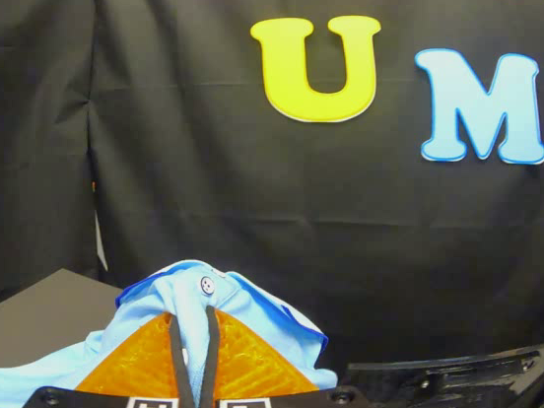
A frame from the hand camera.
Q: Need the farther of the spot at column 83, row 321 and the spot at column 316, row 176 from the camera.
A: Of the spot at column 83, row 321 and the spot at column 316, row 176, the camera is farther from the spot at column 316, row 176.
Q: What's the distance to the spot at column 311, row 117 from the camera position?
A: The range from the camera to the spot at column 311, row 117 is 30.2 in.
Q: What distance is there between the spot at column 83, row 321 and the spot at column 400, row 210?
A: Measured in 3D, the distance from the spot at column 83, row 321 to the spot at column 400, row 210 is 28.1 in.
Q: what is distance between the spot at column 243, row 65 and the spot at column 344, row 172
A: A straight line from the spot at column 243, row 65 to the spot at column 344, row 172 would be 15.7 in long.
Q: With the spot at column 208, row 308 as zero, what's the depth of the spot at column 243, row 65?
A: The camera's distance to the spot at column 243, row 65 is greater than its distance to the spot at column 208, row 308 by 24.4 in.
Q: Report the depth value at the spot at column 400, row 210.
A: The picture puts the spot at column 400, row 210 at a depth of 30.0 in.
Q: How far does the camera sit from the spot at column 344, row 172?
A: Seen from the camera, the spot at column 344, row 172 lies at a depth of 30.8 in.
